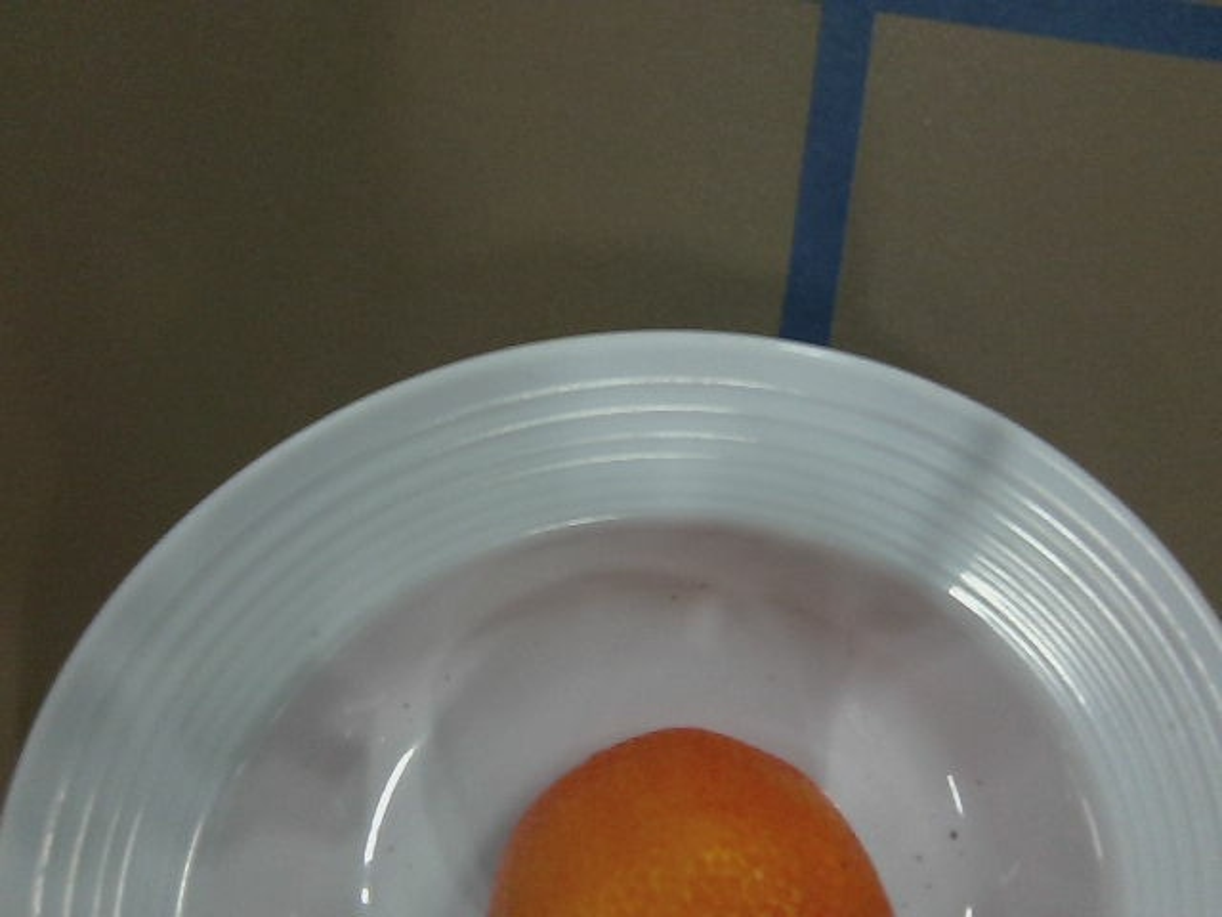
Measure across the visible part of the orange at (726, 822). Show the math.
Actual size ≈ 5.5 cm
Edge pixels: (520, 822), (846, 822)
Size in pixels = 846 − 520 = 326 px
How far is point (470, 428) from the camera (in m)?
0.134
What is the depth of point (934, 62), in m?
0.167
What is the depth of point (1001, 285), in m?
0.172
